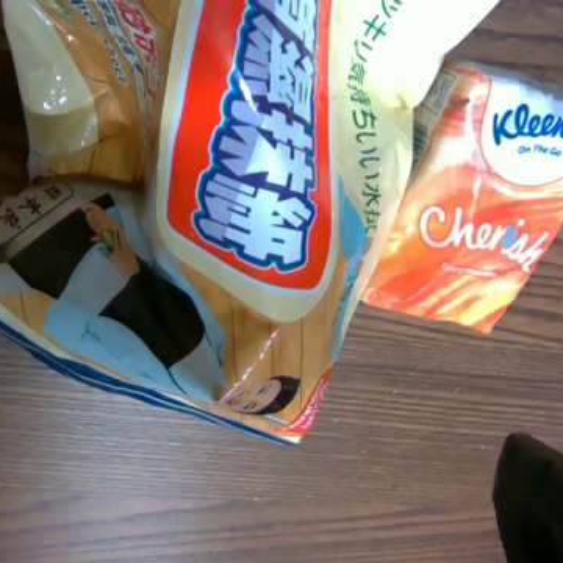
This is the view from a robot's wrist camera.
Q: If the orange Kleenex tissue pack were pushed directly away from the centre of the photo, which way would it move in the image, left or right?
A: Right.
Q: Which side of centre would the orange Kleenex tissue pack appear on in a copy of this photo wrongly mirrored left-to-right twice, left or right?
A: Right.
